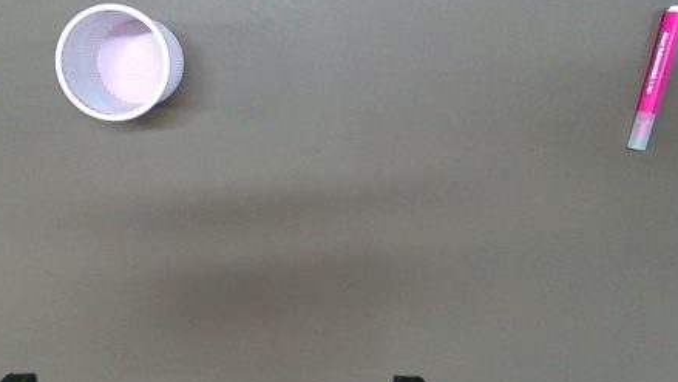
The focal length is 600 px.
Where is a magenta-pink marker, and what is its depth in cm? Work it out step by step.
Position in the image: (671, 31)
Edges: (636, 149), (677, 6)
Span in the image = √((677 - 636)² + (149 - 6)²) = 149 px
True span ≈ 12.9 cm
Depth = focal length · true span / span in the image = 600 · 12.9 / 149 = 51.9 cm
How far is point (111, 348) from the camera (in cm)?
61.0
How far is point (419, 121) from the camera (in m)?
0.553
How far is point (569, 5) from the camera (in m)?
0.528
